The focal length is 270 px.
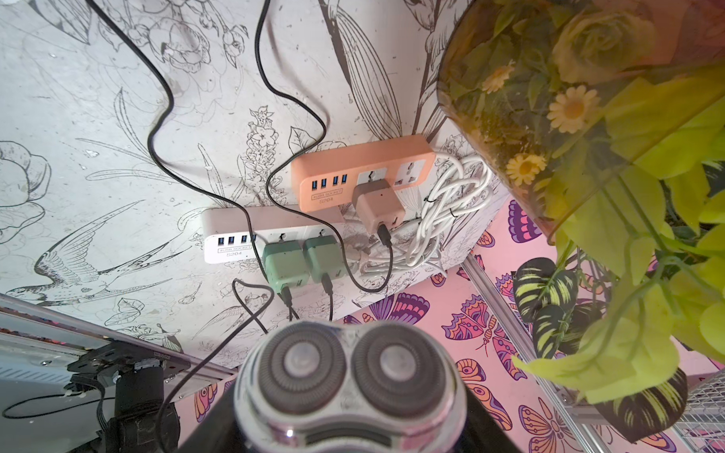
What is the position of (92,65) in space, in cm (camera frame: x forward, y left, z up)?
(14.8, 15.9, 8.9)

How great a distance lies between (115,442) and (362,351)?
0.518 metres

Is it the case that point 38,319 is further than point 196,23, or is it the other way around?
point 38,319

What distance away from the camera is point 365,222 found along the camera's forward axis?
0.912 ft

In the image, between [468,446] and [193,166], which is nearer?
[468,446]

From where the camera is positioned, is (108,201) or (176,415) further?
(108,201)

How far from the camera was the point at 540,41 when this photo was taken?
18.9 centimetres

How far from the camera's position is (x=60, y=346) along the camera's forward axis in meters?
0.321

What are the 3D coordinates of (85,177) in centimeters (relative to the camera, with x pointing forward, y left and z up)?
(19.1, 20.9, 3.4)

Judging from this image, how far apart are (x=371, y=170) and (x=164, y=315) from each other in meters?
0.351

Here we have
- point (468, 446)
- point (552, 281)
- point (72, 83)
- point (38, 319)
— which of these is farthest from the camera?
point (38, 319)

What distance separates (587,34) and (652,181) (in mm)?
94

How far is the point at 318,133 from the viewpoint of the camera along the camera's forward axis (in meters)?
0.254

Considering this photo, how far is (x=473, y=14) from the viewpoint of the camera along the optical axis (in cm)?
22.4

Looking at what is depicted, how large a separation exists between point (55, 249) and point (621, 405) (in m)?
0.471

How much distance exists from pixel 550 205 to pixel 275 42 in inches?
8.66

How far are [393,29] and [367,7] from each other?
0.029 m

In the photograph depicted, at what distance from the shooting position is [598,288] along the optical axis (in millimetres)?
262

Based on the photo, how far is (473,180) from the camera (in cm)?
40.0

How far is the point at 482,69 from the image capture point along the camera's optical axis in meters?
0.219

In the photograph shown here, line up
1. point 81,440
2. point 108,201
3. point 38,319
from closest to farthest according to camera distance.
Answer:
point 108,201, point 38,319, point 81,440

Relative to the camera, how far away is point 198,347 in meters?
0.494

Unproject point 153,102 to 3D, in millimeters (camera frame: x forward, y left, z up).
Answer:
(176, 143, 80)
